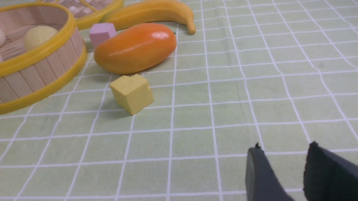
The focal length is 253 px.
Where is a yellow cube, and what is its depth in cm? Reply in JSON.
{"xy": [132, 92], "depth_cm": 30.5}
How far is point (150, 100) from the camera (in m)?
0.330
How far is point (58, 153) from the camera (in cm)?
28.8
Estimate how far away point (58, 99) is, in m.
0.359
